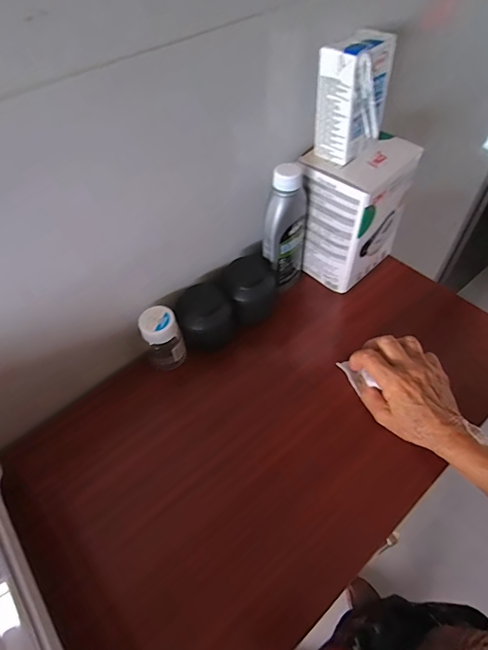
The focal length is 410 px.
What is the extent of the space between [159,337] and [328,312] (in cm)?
26.9

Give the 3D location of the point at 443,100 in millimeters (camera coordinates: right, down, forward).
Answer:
(545, -613, 1108)

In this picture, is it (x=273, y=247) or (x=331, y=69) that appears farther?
(x=273, y=247)

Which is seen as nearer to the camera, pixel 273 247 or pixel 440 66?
pixel 273 247

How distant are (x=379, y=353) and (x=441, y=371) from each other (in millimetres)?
65

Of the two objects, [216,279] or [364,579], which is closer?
[216,279]

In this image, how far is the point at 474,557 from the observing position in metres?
1.022

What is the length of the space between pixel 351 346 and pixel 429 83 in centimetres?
95.1

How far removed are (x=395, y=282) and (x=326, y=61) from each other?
30.4 cm

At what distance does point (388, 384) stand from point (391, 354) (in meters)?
0.038

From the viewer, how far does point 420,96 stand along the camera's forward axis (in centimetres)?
119.3

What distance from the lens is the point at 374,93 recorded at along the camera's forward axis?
407 millimetres

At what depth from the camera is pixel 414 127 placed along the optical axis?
1196 millimetres

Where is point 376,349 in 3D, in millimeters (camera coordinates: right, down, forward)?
(145, 26, 444)

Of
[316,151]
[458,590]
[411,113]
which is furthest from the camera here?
[411,113]

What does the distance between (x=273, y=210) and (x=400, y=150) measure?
0.161 metres

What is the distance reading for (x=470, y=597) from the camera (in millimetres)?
1015

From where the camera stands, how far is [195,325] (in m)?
0.459

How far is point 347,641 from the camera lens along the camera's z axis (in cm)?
39.3

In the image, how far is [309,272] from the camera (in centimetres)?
56.3

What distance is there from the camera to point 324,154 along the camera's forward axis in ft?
1.483

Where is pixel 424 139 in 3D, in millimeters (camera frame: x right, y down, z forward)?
(527, -542, 1183)

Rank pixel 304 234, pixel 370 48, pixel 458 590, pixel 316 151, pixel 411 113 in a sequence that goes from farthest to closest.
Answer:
pixel 411 113, pixel 458 590, pixel 304 234, pixel 316 151, pixel 370 48
